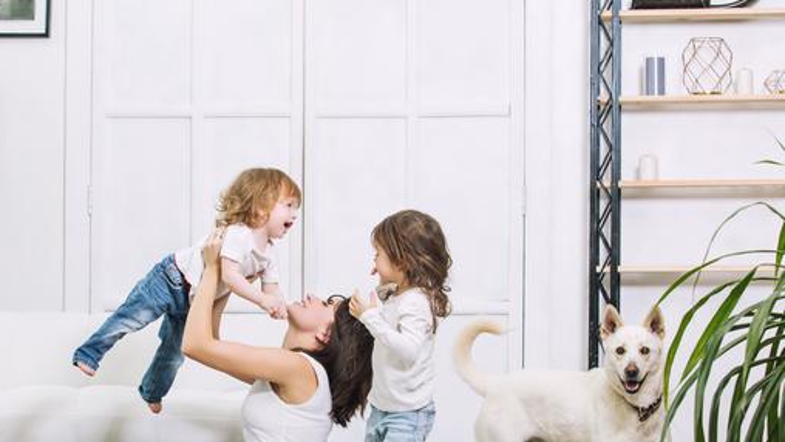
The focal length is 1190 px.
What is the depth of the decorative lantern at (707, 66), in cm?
469.9
